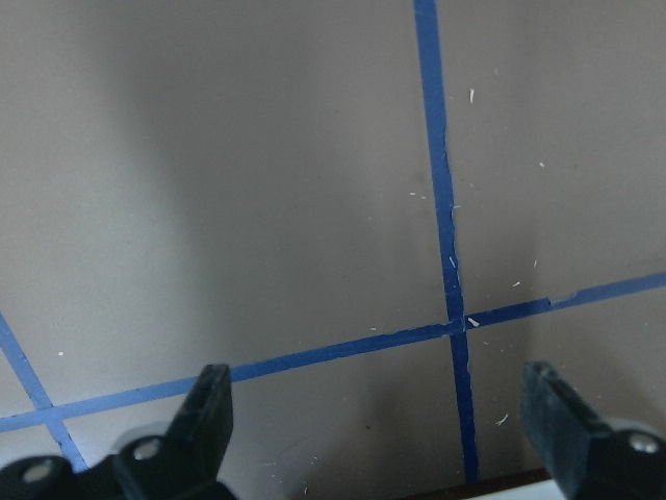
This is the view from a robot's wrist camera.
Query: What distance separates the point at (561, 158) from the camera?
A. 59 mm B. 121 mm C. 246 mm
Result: C. 246 mm
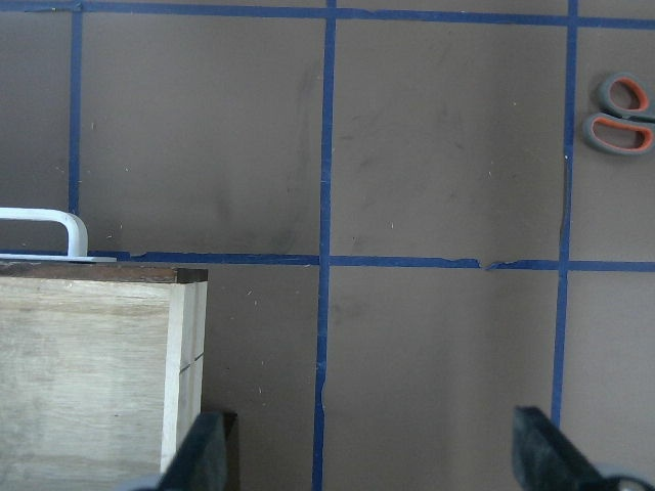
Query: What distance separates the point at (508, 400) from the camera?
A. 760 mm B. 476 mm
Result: B. 476 mm
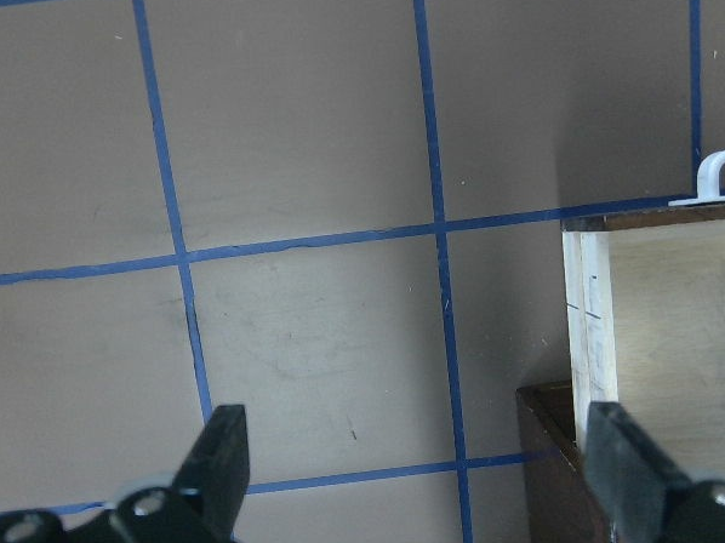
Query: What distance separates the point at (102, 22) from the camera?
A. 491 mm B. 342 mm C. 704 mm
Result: A. 491 mm
